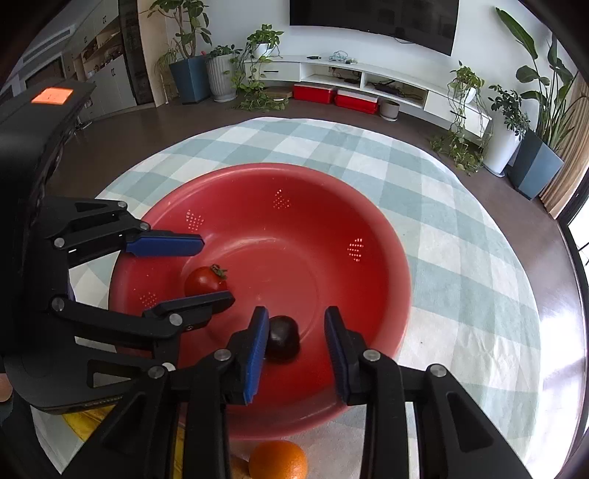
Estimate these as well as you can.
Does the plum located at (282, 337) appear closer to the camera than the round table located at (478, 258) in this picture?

Yes

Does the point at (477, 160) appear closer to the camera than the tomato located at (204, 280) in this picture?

No

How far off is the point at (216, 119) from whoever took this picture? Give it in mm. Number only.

1488

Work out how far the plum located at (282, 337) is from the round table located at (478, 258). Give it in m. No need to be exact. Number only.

0.23

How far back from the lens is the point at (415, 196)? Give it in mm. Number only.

249

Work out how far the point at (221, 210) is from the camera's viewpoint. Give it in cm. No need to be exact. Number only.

19

